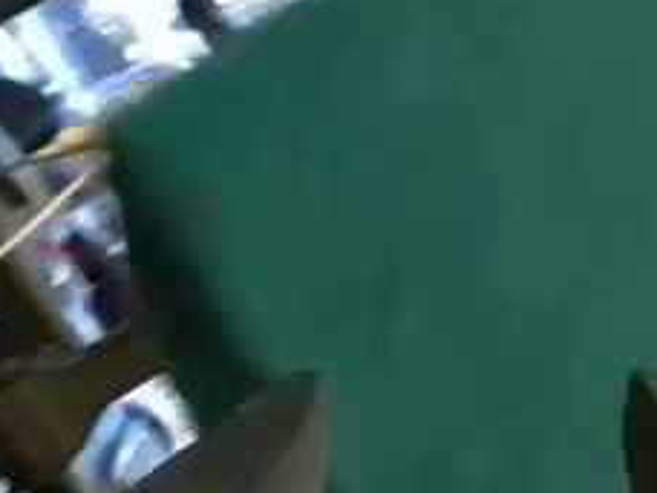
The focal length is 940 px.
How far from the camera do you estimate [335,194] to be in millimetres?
167

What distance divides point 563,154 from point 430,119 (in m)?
0.032

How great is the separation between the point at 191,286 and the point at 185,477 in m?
0.082

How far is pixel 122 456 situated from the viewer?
118.3cm

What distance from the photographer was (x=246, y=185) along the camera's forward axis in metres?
0.156

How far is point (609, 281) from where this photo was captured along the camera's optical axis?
0.637 feet

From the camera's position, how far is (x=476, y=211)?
0.182 meters

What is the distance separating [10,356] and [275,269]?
2.998ft

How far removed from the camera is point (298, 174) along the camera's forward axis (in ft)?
0.533

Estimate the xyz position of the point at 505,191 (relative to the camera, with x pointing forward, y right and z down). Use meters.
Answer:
(0.184, 0.035, -0.011)

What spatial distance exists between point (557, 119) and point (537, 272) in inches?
1.23

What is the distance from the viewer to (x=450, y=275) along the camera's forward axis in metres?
0.180

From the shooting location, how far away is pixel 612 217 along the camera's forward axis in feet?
0.637

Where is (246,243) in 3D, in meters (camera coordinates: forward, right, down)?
(0.157, -0.014, -0.001)
